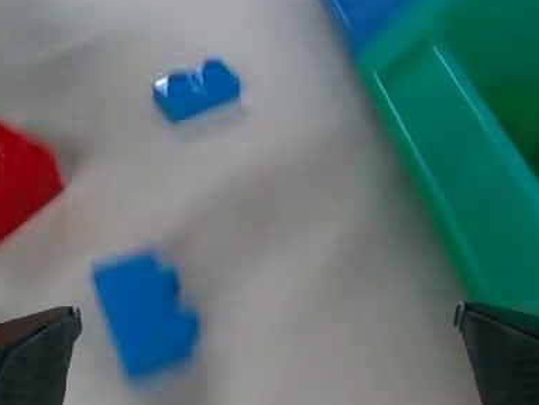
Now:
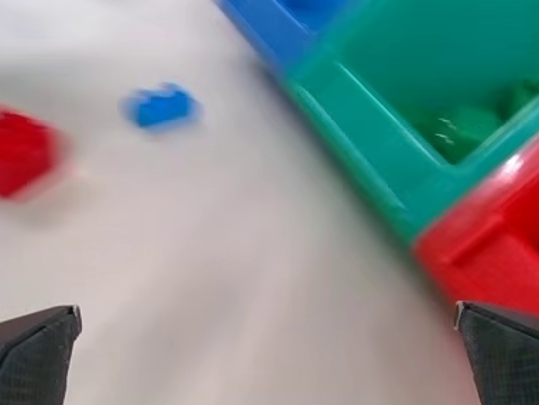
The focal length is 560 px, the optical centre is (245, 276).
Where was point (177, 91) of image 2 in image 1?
[220, 66]
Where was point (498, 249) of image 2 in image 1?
out of view
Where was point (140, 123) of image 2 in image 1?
[169, 116]
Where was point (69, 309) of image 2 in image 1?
on the gripper
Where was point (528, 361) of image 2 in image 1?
on the gripper
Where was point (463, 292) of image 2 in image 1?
out of view
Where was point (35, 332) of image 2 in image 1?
on the gripper
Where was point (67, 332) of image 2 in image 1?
on the gripper
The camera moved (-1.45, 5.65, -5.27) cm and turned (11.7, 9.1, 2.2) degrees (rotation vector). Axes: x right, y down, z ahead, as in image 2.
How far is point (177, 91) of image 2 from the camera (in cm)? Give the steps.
Same point in image 1: (220, 66)
Lens distortion: small
Corrected for the turn = (220, 66) rotated by (-11.7, -9.1, -2.2) degrees = (127, 189)
Parallax in y = 189 - 91 = 98 px
Pixels from centre = 189 - 276 = -87 px
Depth = (focal length * move down - pixels from centre * move ahead) / parallax = (560 * 5.65 - (-87) * (-5.27)) / 98 = (3164 - 458.49) / 98 = 2705.51 / 98 = 27.6 cm
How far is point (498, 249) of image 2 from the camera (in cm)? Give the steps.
Same point in image 1: out of view, so can't triangulate
Depth by eye: about 16.9 cm
